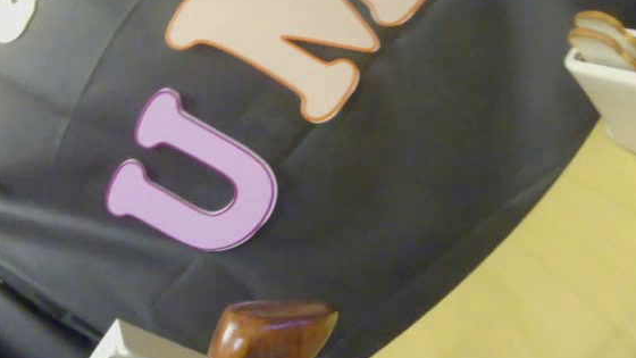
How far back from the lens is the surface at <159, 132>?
The depth is 57.7 centimetres.
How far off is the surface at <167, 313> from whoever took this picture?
About 64.0 centimetres from the camera.
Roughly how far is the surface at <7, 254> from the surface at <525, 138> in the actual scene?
I'd say 111.1 centimetres.
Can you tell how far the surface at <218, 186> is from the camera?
Close to 60.5 centimetres.
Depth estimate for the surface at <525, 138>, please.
The depth is 58.2 centimetres.
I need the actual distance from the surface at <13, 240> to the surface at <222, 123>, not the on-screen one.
About 58.2 centimetres, straight-line.
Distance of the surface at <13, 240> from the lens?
Around 60.7 centimetres.
